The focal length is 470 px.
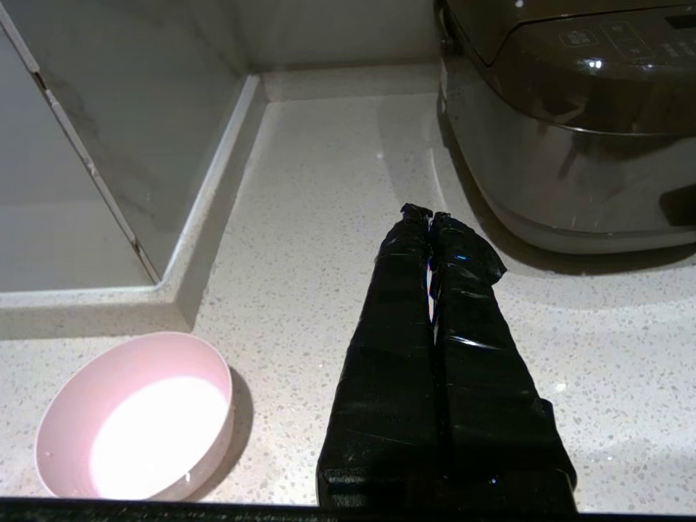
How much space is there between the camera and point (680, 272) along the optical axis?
1.236 ft

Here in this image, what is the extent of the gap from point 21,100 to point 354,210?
0.283 meters

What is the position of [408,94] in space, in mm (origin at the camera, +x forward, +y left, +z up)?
(613, -79, 214)

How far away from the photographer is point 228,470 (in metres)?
0.310

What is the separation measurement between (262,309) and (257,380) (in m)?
0.066

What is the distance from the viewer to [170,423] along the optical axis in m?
0.328

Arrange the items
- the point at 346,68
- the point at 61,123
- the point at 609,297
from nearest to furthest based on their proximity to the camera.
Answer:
the point at 61,123, the point at 609,297, the point at 346,68

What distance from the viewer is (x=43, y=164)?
28.1 cm

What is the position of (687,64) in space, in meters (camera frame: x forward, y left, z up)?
(0.276, -0.206, 0.119)

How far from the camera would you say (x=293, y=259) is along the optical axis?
0.438m

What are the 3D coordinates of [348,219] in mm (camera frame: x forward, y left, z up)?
(468, -1, 40)

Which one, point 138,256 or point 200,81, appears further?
point 200,81

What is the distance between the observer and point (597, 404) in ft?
1.026

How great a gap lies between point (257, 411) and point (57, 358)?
6.63 inches

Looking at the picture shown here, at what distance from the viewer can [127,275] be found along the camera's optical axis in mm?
340

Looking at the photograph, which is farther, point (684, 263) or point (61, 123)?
point (684, 263)

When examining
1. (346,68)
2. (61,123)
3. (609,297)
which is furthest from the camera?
(346,68)

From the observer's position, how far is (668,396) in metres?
0.310

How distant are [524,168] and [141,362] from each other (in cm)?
30.4

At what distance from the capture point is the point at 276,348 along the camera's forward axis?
1.223 ft

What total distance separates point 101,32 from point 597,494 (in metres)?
0.409

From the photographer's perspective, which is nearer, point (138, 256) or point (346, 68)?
point (138, 256)

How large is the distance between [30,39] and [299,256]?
0.249m
